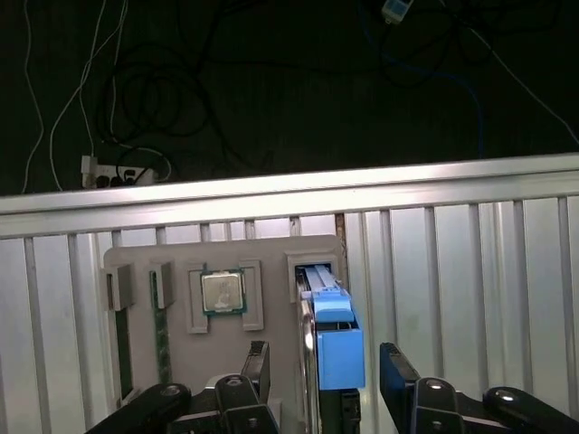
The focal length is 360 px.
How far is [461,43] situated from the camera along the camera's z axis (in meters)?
1.135

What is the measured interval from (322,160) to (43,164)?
0.897 m

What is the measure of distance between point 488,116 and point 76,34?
135.6 cm

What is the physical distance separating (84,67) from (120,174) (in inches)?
14.75

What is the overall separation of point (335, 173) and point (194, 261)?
0.470ft

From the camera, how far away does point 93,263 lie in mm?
316

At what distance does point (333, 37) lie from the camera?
1.129m

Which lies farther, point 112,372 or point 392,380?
point 112,372

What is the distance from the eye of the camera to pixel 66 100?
3.743 ft

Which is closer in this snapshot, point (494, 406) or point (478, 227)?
point (494, 406)

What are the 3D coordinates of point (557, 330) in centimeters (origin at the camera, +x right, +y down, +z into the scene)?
(24.1, 9.8, 31.8)

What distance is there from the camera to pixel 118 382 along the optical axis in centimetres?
29.7

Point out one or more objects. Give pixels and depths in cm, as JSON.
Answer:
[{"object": "green memory stick", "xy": [161, 339], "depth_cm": 29.5}, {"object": "disk", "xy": [339, 347], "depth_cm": 15.8}, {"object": "grey holder plate", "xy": [272, 256], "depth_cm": 30.8}, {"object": "processor chip", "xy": [222, 291], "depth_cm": 29.7}, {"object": "slatted metal table", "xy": [452, 272], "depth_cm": 31.7}]

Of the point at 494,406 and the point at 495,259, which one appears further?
the point at 495,259

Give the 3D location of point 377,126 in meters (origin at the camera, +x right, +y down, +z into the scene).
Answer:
(0.282, -0.305, 1.140)

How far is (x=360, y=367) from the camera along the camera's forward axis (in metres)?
0.158

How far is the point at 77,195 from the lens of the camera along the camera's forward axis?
315 mm

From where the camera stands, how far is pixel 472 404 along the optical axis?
0.350ft
